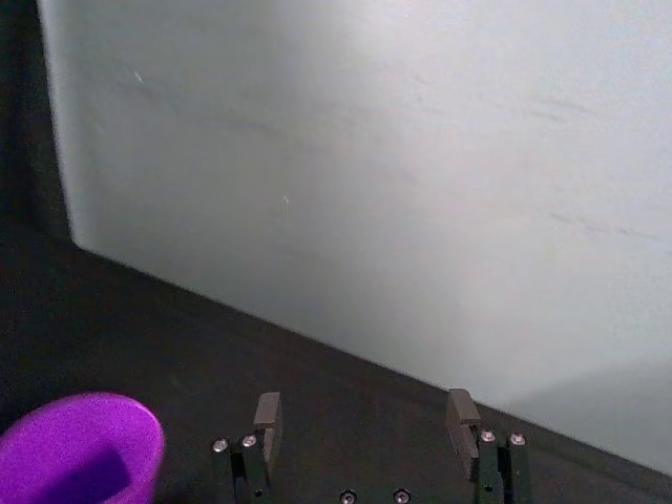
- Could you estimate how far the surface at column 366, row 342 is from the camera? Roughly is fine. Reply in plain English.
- The surface at column 366, row 342 sits 30 in from the camera.
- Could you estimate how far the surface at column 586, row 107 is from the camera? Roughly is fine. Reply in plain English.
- The surface at column 586, row 107 sits 21 in from the camera.
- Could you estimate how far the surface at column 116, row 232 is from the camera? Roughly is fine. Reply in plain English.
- The surface at column 116, row 232 sits 35 in from the camera.
